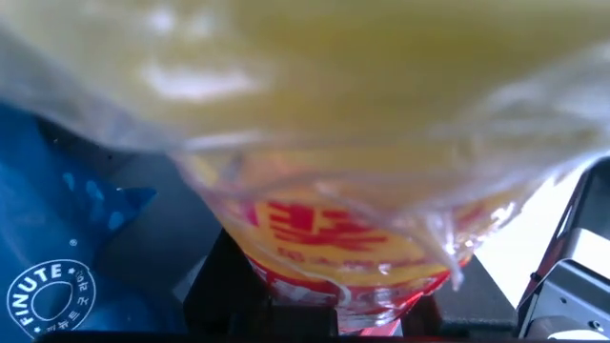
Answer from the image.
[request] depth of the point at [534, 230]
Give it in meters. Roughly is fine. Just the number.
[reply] 0.41
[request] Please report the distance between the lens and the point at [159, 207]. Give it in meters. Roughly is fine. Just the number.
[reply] 0.31
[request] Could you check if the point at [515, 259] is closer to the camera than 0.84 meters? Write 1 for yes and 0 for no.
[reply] 1
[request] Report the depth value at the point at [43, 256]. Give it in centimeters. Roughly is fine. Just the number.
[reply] 12
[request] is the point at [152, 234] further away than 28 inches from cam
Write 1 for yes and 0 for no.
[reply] 0
